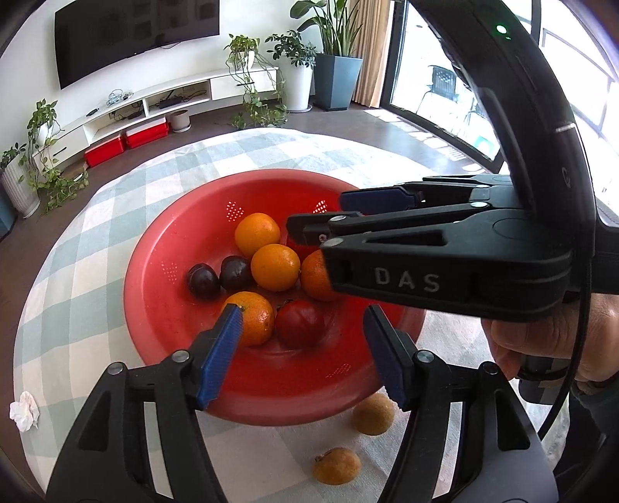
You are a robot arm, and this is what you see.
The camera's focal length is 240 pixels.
camera depth of the red bowl at (274, 385) - 11.5 cm
width of the red tomato at (300, 322) - 3.1 cm
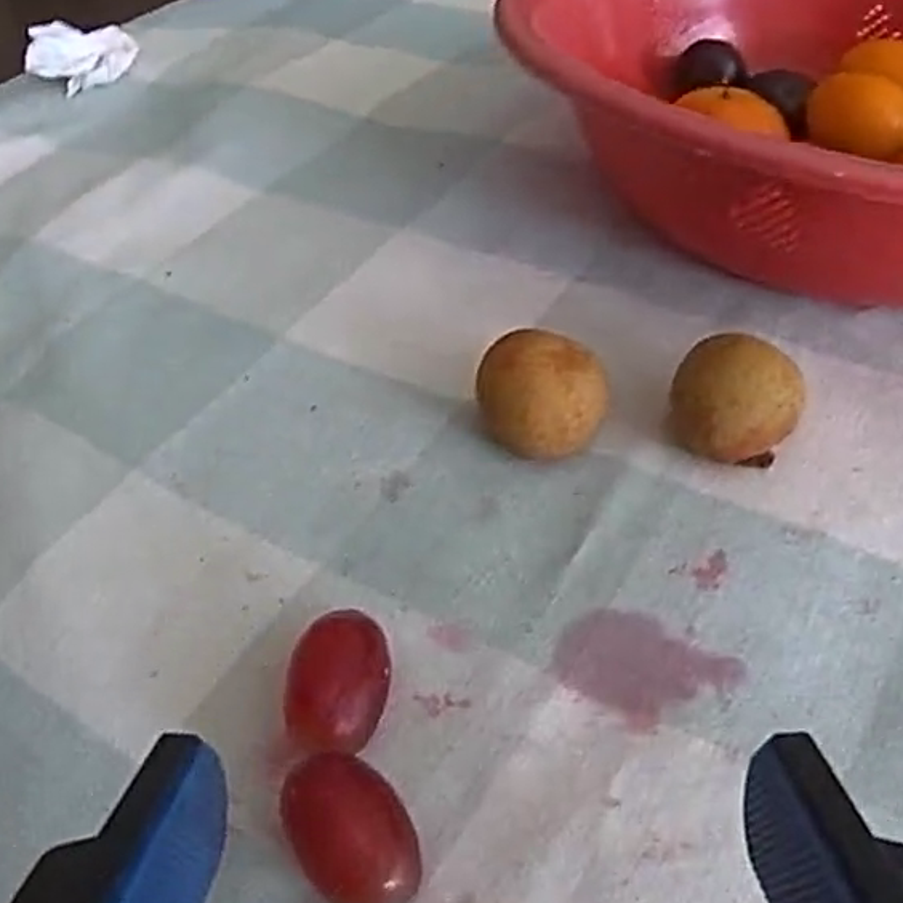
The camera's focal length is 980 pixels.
camera depth of the white tissue at (63, 55) - 35.1 cm
width of the round yellow-brown fruit at (543, 394) - 2.7 cm
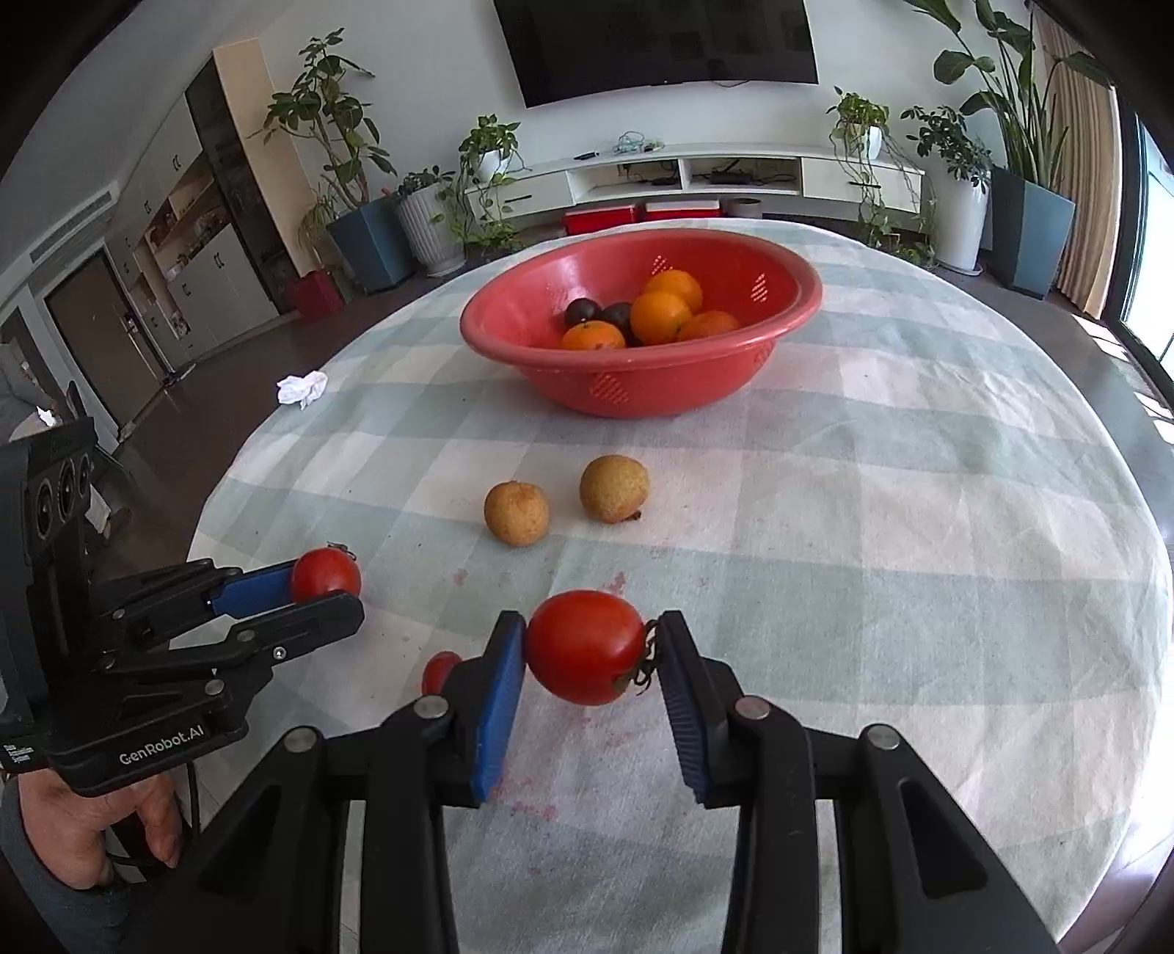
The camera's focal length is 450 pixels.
camera depth of the red perforated bowl at (511, 323) - 25.2 cm
width of the red fruit at (585, 637) - 3.1 cm
